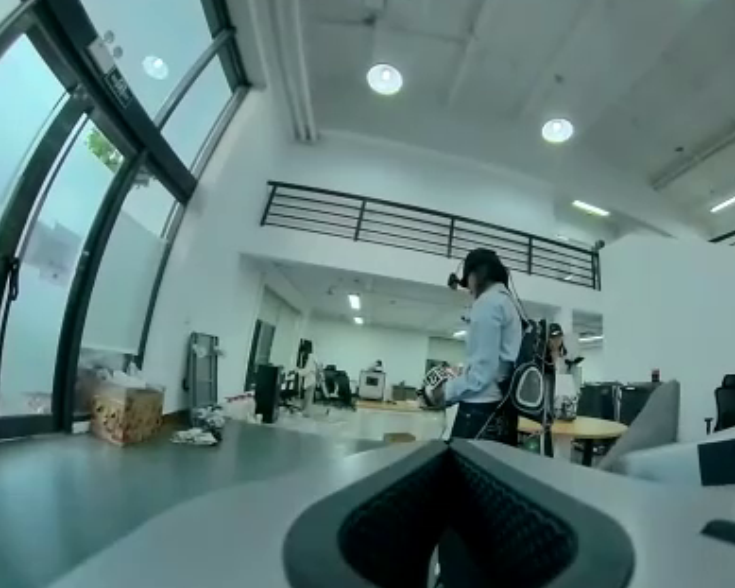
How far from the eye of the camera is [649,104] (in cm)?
313.6

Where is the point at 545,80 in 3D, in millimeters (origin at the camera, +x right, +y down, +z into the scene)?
(2858, -3887, 3751)

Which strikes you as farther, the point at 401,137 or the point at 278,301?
the point at 278,301

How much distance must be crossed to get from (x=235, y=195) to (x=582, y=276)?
19.909 ft

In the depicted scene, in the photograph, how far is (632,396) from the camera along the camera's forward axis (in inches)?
110.99

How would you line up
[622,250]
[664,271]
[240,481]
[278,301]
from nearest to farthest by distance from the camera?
[240,481] → [664,271] → [622,250] → [278,301]

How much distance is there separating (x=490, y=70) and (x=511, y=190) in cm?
227.0

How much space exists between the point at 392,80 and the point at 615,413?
6.058m

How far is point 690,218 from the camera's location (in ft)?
14.943

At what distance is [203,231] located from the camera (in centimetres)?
343.4

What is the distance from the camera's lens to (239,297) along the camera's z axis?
4.675m

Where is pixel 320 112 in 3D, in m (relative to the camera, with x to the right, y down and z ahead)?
(-1.000, -3.294, 4.956)

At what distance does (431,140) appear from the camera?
491.8cm

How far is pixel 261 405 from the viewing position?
503.7cm

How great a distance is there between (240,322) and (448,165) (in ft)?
15.186

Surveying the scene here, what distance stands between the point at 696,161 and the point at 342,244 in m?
7.775

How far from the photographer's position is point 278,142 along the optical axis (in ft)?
15.169

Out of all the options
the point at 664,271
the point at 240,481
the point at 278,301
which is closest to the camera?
the point at 240,481

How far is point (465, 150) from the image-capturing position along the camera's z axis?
488.4 cm

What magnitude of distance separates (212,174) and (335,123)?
8.673 ft

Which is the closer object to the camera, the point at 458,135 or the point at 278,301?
the point at 458,135

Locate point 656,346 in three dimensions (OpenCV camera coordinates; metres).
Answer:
(4.435, 0.836, 2.991)
